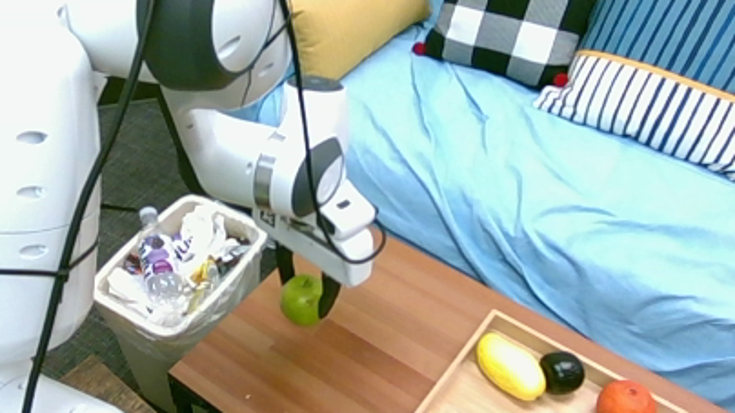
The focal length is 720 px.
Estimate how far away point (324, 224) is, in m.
0.892
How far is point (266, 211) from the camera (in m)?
1.009
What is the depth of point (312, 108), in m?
0.809
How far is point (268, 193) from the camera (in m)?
0.795
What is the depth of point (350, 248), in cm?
89.0
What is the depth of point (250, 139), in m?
0.796
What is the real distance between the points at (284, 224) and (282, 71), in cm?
41.0
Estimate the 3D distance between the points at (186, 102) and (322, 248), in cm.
33.5
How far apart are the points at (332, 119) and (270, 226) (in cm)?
23.8
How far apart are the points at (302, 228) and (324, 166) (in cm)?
19.2
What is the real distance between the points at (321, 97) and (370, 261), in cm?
22.7
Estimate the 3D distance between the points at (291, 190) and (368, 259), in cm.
18.6
